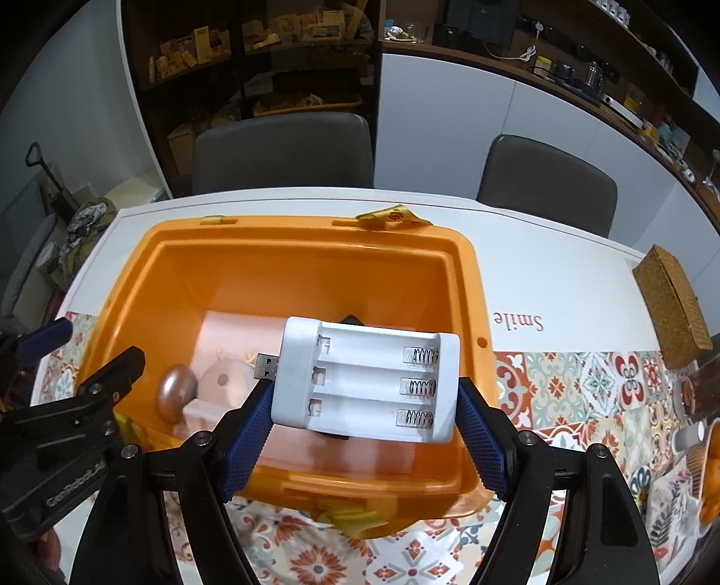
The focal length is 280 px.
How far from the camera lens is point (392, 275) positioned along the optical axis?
9.14 inches

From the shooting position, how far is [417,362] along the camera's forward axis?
11.5 cm

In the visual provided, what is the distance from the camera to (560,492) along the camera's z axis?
211 mm

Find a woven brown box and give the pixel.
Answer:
(670, 306)

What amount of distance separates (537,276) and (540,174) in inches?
9.06

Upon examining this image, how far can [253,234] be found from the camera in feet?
0.68

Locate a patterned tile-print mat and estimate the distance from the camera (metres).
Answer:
[585,386], 0.282 metres

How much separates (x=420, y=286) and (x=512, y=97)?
787 millimetres

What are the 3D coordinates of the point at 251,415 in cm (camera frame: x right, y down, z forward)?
(-3.8, 3.6, 8.4)

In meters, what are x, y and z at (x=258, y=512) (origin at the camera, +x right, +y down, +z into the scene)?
(-0.104, 0.201, 0.207)

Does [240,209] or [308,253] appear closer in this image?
[308,253]

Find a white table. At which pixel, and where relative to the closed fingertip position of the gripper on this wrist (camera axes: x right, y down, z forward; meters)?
(540, 234), offset (0.333, -0.180, 0.307)

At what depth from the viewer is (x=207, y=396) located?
0.23m

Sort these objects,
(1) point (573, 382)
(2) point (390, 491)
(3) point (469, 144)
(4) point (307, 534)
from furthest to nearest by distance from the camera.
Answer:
(3) point (469, 144) > (1) point (573, 382) > (4) point (307, 534) > (2) point (390, 491)

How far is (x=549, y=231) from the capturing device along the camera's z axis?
44.5 centimetres

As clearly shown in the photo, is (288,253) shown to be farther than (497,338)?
No

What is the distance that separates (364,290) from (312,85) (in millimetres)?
1105

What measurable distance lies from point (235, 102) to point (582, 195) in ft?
4.01

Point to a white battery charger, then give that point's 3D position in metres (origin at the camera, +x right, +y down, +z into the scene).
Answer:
[369, 383], at (0.002, 0.030, 0.112)

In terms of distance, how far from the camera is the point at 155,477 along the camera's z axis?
5.3cm

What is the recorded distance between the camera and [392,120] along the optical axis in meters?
0.66

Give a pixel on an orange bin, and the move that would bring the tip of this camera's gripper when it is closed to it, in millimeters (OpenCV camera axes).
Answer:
(468, 279), offset (70, -57, 50)
